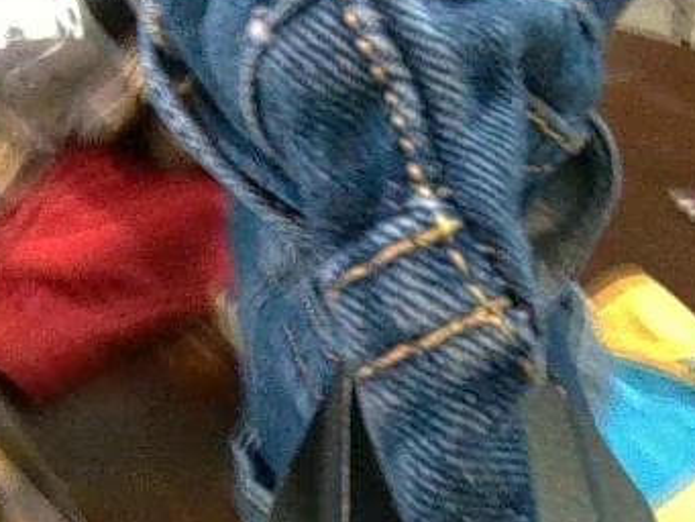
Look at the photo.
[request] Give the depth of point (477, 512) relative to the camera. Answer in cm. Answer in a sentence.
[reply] Point (477, 512) is at a depth of 6.8 cm.
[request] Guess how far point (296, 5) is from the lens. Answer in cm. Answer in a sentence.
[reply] In this image, the depth of point (296, 5) is roughly 7.5 cm.
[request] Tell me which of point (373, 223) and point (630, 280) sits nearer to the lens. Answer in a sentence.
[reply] Of point (373, 223) and point (630, 280), nearest the camera position is point (373, 223).
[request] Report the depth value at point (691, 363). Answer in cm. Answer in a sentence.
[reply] The estimated depth of point (691, 363) from the camera is 40.9 cm.
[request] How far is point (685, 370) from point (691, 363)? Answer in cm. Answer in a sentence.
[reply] The distance of point (685, 370) from point (691, 363) is about 0.5 cm.
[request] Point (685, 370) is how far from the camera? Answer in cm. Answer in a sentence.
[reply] The photo places point (685, 370) at a depth of 40.7 cm.
